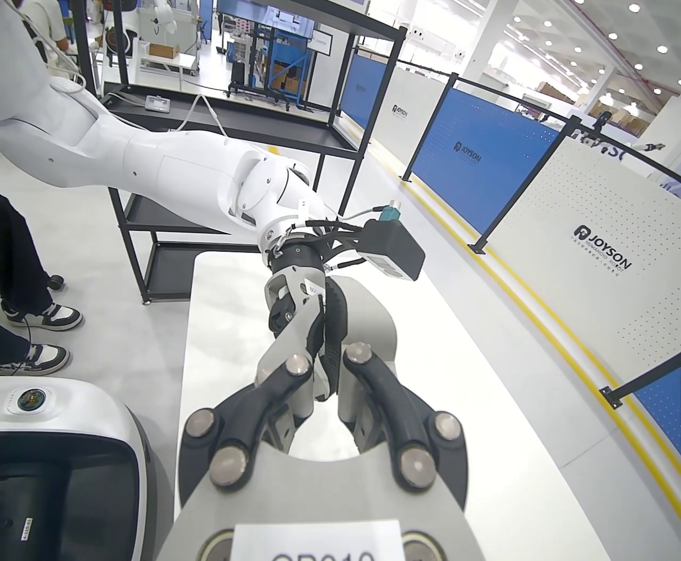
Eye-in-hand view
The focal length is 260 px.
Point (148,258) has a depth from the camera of 98.5 cm.
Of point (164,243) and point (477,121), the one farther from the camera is point (477,121).
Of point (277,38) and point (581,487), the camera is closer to point (581,487).
